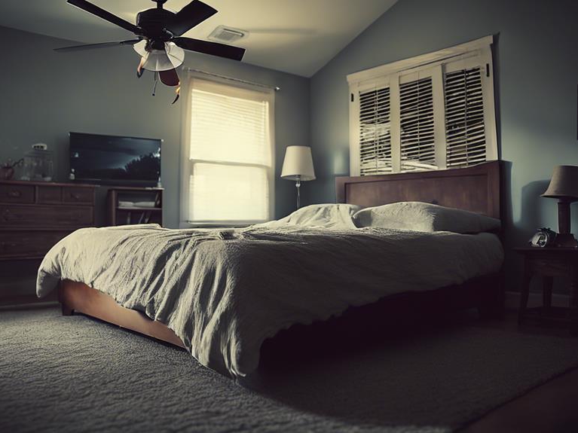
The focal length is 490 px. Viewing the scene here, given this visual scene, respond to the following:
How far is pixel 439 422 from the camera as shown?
1576 millimetres

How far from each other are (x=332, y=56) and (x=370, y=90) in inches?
30.9

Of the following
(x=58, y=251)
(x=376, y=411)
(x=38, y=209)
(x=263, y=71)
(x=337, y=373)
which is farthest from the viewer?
(x=263, y=71)

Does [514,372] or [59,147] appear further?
[59,147]

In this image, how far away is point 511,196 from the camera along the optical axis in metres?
4.09

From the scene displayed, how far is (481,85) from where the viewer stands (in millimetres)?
4342

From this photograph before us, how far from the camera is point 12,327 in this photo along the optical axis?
2953 millimetres

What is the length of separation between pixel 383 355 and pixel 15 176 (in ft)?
11.7

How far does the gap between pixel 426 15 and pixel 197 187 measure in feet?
9.35

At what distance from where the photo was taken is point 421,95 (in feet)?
15.8

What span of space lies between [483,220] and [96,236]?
2.82 m

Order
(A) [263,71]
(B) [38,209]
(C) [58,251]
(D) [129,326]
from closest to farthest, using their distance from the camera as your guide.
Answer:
1. (D) [129,326]
2. (C) [58,251]
3. (B) [38,209]
4. (A) [263,71]

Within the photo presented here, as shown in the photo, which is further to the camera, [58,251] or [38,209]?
[38,209]

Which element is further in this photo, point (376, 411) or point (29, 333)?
point (29, 333)

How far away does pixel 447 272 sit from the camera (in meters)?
2.94

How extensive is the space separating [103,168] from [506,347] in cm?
364

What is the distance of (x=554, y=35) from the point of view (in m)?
3.86

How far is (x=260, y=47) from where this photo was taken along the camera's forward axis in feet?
17.4

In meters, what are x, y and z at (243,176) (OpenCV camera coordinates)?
(-0.52, -0.46, 5.59)

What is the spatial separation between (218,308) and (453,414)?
34.5 inches

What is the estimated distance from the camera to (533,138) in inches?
157

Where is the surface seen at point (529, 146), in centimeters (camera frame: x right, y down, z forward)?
(190, -56, 402)

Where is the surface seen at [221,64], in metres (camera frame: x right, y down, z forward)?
(-0.76, -1.71, 5.45)
